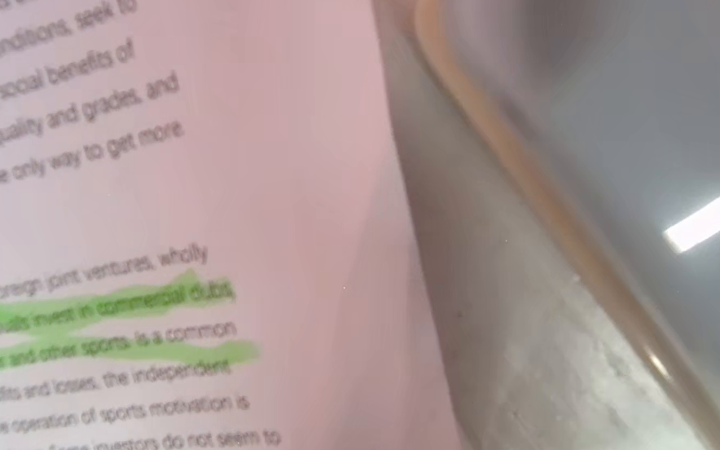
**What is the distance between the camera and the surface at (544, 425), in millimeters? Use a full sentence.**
The estimated depth of the surface at (544, 425) from the camera is 99 millimeters.

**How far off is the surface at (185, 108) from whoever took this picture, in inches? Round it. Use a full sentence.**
The z-distance from the camera to the surface at (185, 108) is 4 inches.

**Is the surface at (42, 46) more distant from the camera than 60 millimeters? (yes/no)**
Yes.

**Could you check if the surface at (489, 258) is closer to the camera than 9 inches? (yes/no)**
Yes.

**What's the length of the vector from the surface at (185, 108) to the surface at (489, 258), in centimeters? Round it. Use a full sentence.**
The actual distance between the surface at (185, 108) and the surface at (489, 258) is close to 6 centimeters.

